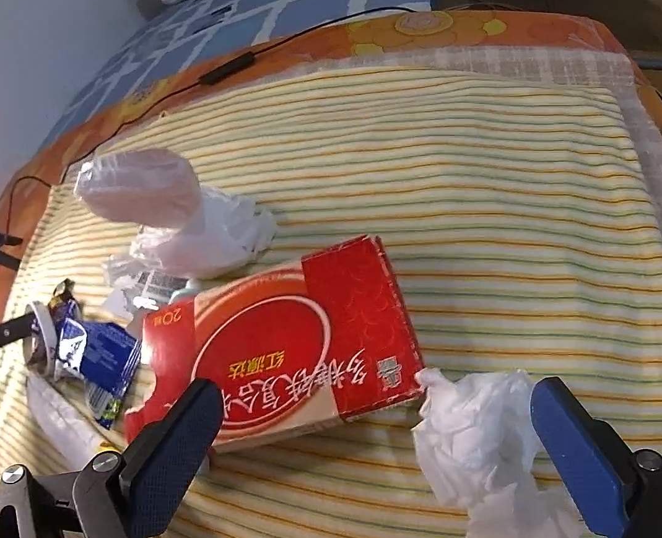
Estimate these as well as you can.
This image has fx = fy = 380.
Operator: Which is at less depth: pixel (240, 153) or pixel (287, 332)?
Robot: pixel (287, 332)
Operator: Which has the larger distance to the camera, pixel (505, 54) or pixel (602, 8)?
Robot: pixel (602, 8)
Operator: Estimate, in the real 3D scene, the distance from pixel (253, 445) to pixel (287, 332). Report lengths in inches. Number only.
Robot: 2.1
Operator: What's the depth of pixel (508, 290) in this frame, in inches? Number only.
Robot: 6.5
Operator: Estimate the camera's range to pixel (253, 445). Report lengths in inches. Number only.
Robot: 6.1
Operator: Quick one: depth of pixel (248, 355), in inches? Number only.
Robot: 6.5
Operator: What distance separates pixel (248, 355) from pixel (602, 8), in inches? Number only.
Robot: 52.4
